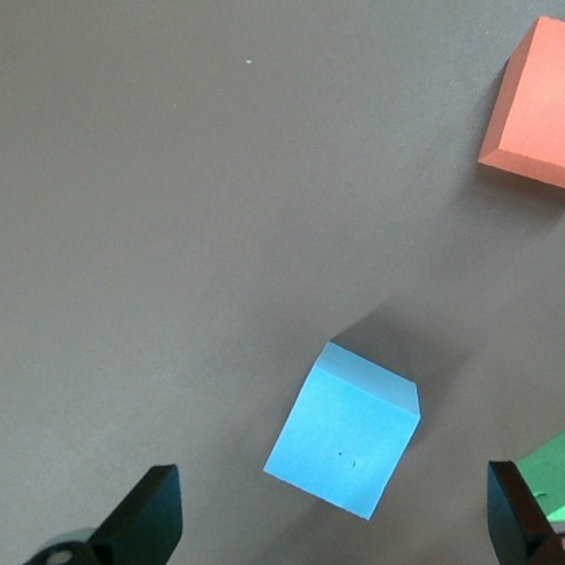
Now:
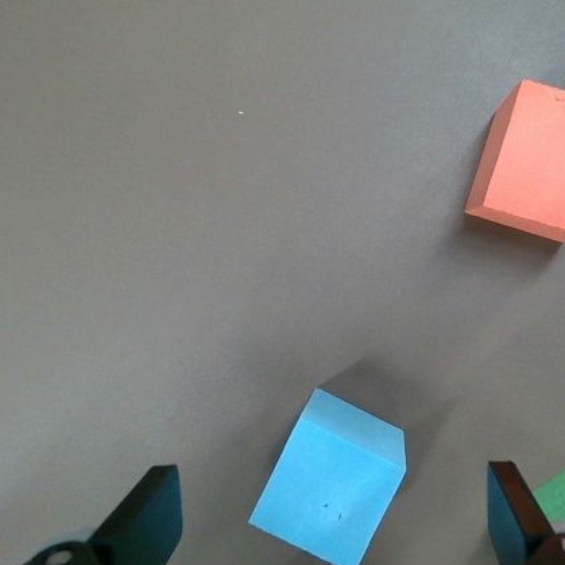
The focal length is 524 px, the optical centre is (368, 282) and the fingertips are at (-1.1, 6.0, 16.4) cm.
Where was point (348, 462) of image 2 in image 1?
[361, 413]
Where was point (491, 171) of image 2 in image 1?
[506, 113]
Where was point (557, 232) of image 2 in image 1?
out of view
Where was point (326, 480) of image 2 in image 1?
[340, 430]
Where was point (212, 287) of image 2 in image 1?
[221, 242]
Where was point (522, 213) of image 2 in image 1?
[538, 156]
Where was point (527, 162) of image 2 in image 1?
[544, 103]
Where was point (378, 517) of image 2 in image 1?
[391, 465]
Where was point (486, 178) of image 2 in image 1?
[501, 121]
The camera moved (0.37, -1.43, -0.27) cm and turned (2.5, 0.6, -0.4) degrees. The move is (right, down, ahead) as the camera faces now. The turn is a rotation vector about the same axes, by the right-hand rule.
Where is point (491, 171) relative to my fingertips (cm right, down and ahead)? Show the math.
Match in image 1: (506, 113)
Lens distortion: small
Without the rotation = (506, 113) rotated by (-2.5, -0.6, 0.4) degrees = (499, 139)
Shift in y = 139 - 171 = -32 px
Pixels from centre = 139 - 282 = -143 px
Depth = (focal length × move down - pixels from centre × move ahead) / shift = (524 × (-1.43) - (-143) × (-0.27)) / (-32) = (-749.32 - 38.61) / (-32) = -787.93 / (-32) = 24.6 cm
Right of the camera = (x - centre x) × depth / focal length = (491 - 368) × 24.6 / 524 = 5.8 cm
Down from the camera = (y - centre y) × depth / focal length = (171 - 282) × 24.6 / 524 = -5.2 cm
Offset = (right, down, depth) - fingertips = (5.8, -5.2, 24.6) - (-1.1, 6.0, 16.4) = (6.9, -11.2, 8.2) cm
Would the fingertips close on that exact spot? no
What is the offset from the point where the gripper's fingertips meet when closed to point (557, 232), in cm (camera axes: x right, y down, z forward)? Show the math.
Match in image 1: out of view, so can't triangulate
Depth ≈ 26.5 cm
Right of the camera = (x - centre x) × depth / focal length = (557 - 368) × 26.5 / 524 = 9.6 cm
Down from the camera = (y - centre y) × depth / focal length = (232 - 282) × 26.5 / 524 = -2.5 cm
Offset = (right, down, depth) - fingertips = (9.6, -2.5, 26.5) - (-1.1, 6.0, 16.4) = (10.7, -8.5, 10.1) cm
Would the fingertips close on that exact spot? no
